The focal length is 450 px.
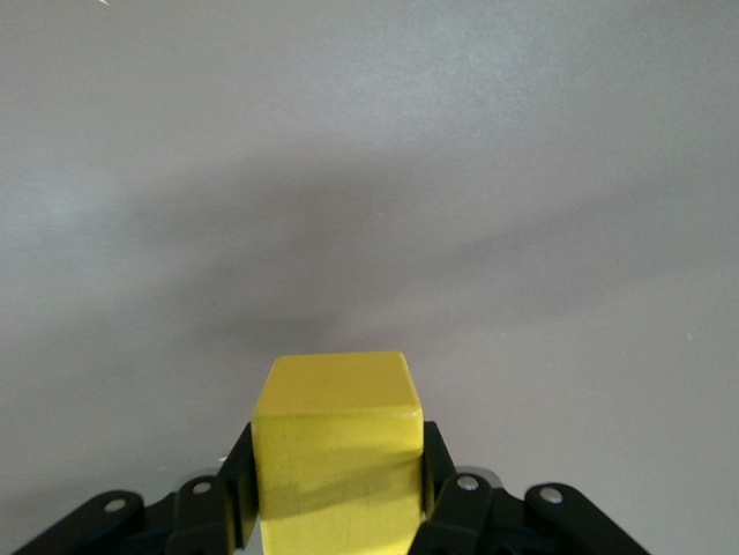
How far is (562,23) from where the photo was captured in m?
0.22

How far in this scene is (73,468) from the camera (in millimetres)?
302

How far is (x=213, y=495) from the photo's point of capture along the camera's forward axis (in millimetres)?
111

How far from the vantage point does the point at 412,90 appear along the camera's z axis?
0.753 ft

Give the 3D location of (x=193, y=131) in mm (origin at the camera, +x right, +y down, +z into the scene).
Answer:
(-95, -78, 235)

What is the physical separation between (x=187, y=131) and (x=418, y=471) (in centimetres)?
20.3

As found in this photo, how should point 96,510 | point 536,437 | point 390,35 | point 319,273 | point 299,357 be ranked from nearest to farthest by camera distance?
point 96,510 < point 299,357 < point 390,35 < point 319,273 < point 536,437

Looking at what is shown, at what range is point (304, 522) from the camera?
132mm

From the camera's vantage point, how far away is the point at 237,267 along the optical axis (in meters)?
0.26

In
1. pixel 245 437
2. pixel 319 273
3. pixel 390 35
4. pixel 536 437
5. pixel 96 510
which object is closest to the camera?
pixel 96 510

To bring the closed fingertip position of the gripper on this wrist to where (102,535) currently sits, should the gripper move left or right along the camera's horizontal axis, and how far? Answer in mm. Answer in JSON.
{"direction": "left", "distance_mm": 48}

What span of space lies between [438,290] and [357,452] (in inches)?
5.81

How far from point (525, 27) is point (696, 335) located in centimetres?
21.1

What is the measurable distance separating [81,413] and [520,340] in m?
0.28

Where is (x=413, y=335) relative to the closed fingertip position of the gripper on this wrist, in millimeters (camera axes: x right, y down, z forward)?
(36, -25, 110)

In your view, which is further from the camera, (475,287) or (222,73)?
(475,287)

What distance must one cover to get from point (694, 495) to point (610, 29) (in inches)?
12.34

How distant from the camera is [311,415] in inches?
5.06

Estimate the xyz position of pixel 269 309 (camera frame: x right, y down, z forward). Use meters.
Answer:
(-0.061, 0.018, 0.267)

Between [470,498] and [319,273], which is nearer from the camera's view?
[470,498]

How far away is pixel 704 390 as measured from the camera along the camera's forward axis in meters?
0.29

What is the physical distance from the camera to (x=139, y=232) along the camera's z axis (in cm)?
25.2

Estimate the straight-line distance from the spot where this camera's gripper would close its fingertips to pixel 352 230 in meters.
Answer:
0.12

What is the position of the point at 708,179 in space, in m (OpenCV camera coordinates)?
(0.186, -0.055, 0.245)

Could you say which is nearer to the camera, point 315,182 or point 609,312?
point 315,182

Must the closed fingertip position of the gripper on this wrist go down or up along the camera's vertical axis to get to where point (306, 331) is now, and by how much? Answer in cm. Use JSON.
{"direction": "up", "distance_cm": 2.8}

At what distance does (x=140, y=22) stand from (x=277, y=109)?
0.252 ft
